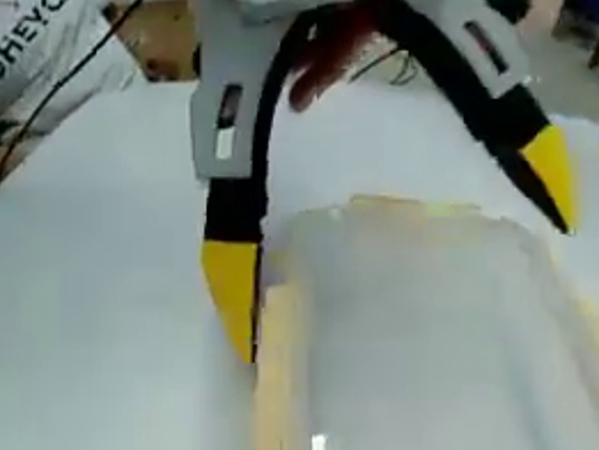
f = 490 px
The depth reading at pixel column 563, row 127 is 53.8 cm.
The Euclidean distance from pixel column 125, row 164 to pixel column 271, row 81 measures 27.5 cm.
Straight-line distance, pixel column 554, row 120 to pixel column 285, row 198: 40.4 cm.
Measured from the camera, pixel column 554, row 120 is 55.8 cm away.
